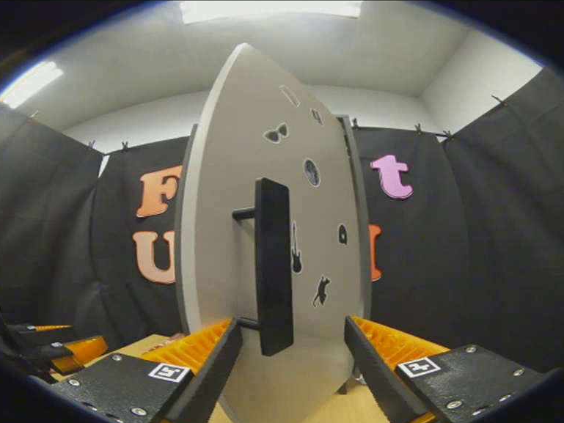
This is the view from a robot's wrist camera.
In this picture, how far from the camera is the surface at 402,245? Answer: 42.9 inches
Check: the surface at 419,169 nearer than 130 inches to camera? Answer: yes
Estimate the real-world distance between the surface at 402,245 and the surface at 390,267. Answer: 5.7 inches
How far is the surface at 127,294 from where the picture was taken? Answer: 35.3 inches
